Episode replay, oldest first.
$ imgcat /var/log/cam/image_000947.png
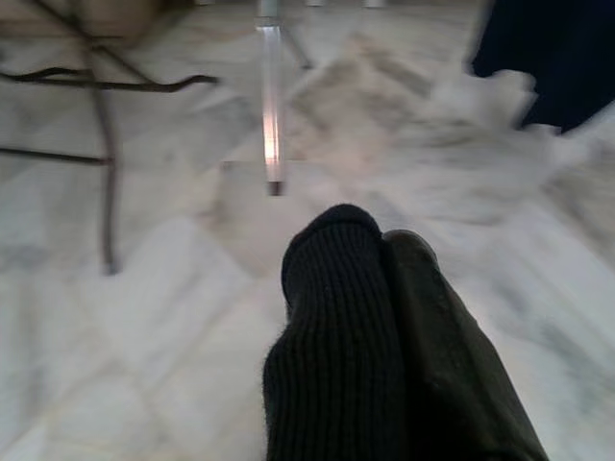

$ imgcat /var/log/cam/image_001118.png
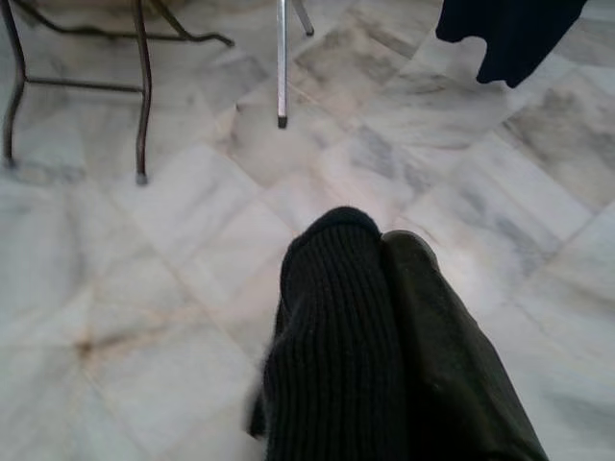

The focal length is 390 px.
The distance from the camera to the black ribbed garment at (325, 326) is 0.063 m.
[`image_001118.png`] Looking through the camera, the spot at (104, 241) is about 0.878 m away.
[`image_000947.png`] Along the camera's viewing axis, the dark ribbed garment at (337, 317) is 0.062 m out.
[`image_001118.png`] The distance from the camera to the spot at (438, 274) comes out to 0.078 m.
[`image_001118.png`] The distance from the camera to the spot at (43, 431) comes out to 0.678 m.
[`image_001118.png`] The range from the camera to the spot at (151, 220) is 0.898 m.
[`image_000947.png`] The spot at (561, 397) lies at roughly 0.610 m from the camera.
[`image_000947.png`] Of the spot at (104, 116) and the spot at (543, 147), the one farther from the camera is the spot at (543, 147).
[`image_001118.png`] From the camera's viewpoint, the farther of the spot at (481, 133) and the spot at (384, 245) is the spot at (481, 133).
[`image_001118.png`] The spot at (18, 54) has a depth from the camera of 0.979 m.
